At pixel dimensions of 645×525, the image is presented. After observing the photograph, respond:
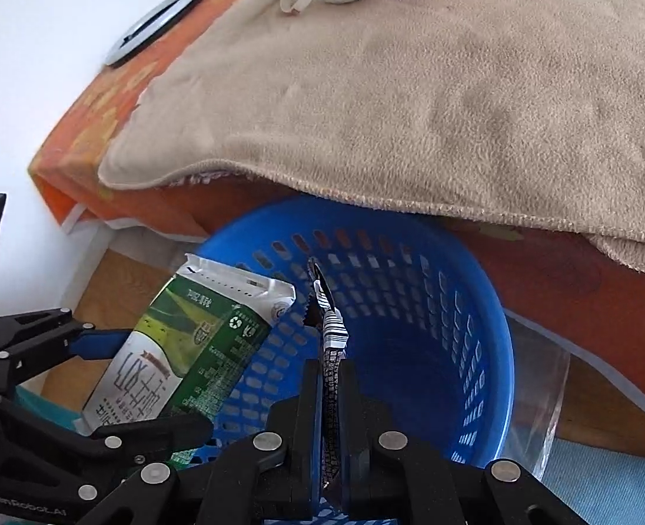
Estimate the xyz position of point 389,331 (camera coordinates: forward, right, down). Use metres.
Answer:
(0.402, 0.076, 0.078)

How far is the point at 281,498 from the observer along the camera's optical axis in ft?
0.22

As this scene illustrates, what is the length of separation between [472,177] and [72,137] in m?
0.59

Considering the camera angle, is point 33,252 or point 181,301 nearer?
point 181,301

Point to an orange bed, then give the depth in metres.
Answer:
[630,344], 0.177 metres

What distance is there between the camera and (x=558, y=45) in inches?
6.34

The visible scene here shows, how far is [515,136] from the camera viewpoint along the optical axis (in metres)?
0.14

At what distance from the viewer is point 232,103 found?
24.6 centimetres

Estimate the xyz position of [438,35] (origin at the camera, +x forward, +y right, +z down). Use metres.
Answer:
(0.199, 0.076, -0.152)

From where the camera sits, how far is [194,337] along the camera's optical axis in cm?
16.7

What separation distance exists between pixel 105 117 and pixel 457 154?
18.58 inches

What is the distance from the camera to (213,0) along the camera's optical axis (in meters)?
0.52

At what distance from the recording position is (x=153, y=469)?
66 mm

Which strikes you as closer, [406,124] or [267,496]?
[267,496]

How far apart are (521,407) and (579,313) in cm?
20.2

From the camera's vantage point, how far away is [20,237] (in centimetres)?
60.5

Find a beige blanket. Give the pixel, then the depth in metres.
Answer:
(454,91), 0.173 metres

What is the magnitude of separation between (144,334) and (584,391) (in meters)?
0.43

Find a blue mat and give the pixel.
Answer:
[618, 498]

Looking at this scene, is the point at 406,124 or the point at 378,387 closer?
the point at 406,124
